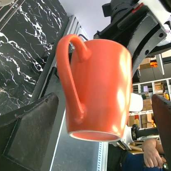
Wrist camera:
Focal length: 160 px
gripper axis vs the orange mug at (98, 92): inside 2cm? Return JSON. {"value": true}
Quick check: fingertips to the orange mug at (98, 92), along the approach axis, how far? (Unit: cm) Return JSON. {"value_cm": 0.6}
